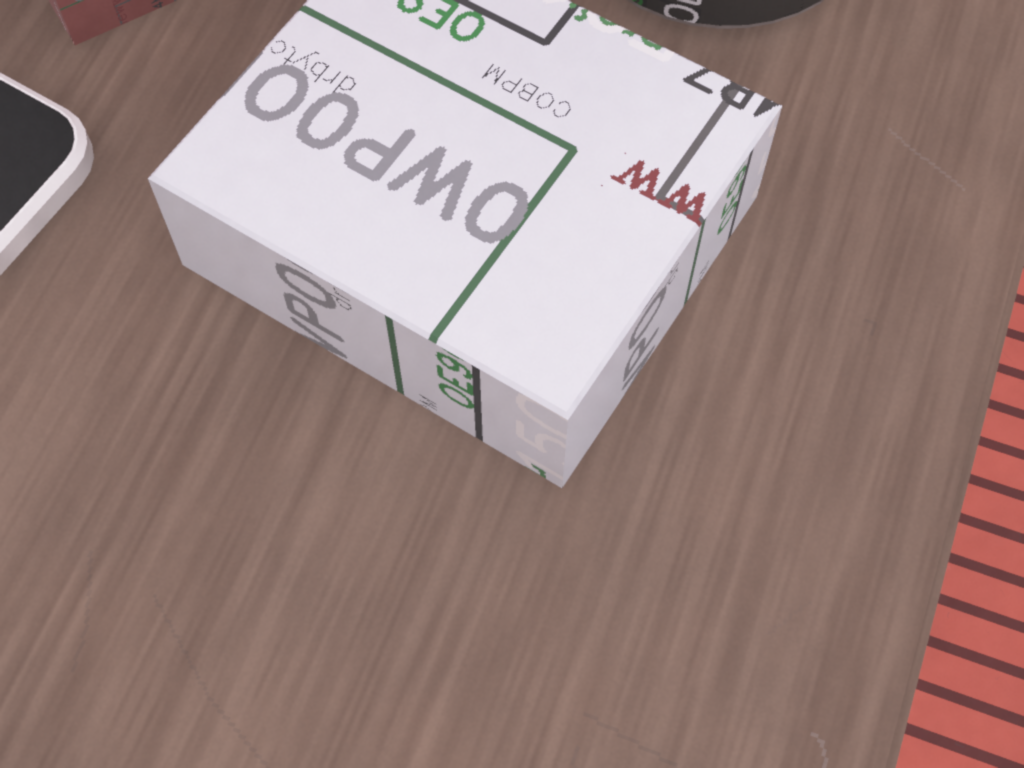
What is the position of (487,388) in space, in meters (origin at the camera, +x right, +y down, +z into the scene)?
(-0.004, 0.001, 0.239)

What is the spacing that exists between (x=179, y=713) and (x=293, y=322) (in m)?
0.074

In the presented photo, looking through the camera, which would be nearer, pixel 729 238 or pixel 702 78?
pixel 702 78

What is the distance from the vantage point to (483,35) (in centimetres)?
26.3

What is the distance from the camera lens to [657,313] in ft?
0.828

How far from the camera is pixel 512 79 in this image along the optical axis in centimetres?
25.9

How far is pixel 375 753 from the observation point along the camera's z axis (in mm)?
237

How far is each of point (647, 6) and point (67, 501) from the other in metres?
0.154

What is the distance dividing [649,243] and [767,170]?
0.183 ft

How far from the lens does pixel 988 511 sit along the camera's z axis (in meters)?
1.003

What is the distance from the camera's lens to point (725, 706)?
240 mm

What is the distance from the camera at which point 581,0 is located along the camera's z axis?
1.007 ft

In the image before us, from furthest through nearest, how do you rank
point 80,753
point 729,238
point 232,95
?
point 729,238, point 232,95, point 80,753

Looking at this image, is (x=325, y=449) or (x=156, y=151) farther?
(x=156, y=151)

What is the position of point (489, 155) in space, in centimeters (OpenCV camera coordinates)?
(-0.4, -4.0, 25.1)

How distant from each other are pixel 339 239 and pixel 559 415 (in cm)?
5.0

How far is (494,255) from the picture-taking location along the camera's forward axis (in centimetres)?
24.2
